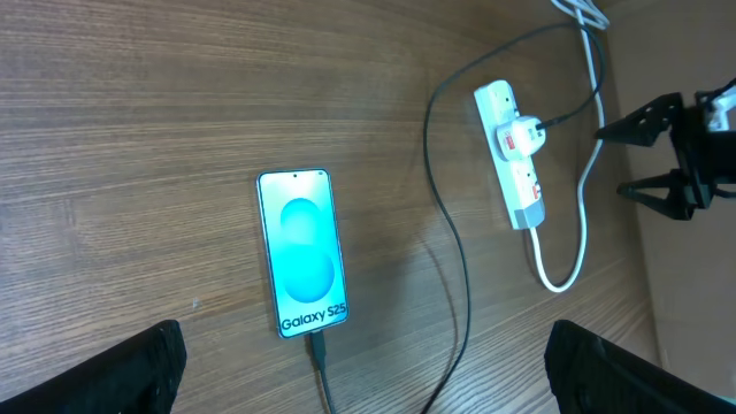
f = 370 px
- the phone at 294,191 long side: 14 cm
